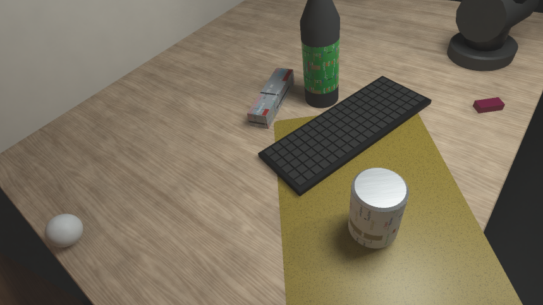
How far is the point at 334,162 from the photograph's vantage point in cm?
59.4

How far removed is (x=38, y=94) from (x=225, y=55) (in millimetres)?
489

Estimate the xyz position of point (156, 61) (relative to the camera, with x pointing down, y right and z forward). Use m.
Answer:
(-0.276, -0.350, 0.974)

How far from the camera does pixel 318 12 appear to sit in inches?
22.79

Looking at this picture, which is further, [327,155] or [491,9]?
[491,9]

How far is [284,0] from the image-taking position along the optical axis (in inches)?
45.09

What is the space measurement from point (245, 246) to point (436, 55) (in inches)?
25.94

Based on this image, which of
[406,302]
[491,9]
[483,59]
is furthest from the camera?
[483,59]

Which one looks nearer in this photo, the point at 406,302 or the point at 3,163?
the point at 406,302

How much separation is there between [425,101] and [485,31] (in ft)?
0.65

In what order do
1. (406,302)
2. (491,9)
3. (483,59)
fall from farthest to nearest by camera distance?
1. (483,59)
2. (491,9)
3. (406,302)

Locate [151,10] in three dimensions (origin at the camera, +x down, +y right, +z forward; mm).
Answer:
(-412, -349, 932)

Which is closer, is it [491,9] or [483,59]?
[491,9]

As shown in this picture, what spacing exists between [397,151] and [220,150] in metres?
0.35

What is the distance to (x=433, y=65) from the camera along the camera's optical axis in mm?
777

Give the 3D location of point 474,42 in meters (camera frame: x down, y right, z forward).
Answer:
(-0.247, 0.456, 0.731)

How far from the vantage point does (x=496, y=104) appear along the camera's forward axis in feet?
2.09

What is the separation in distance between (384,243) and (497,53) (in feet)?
1.78

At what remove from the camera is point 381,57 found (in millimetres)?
829

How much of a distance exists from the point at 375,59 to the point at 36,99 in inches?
33.65

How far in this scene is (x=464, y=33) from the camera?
28.38 inches

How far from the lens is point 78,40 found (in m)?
0.81

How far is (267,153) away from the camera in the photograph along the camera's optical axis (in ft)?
2.07
